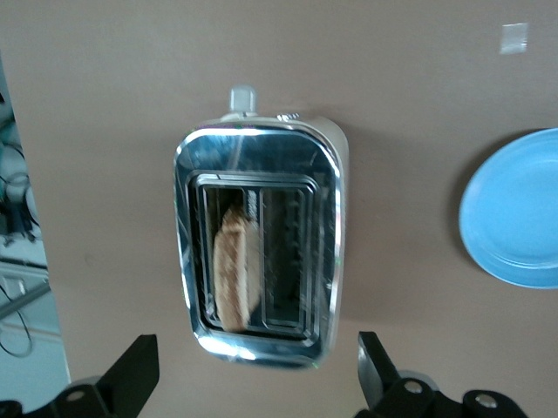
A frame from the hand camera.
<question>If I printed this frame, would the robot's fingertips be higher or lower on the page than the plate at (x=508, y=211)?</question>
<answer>lower</answer>
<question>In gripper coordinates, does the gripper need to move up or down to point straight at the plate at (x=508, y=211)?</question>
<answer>up</answer>
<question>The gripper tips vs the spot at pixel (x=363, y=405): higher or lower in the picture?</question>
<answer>higher</answer>
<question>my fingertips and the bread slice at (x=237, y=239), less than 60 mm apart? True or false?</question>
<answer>false</answer>
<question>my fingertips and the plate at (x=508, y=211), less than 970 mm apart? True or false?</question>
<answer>true</answer>
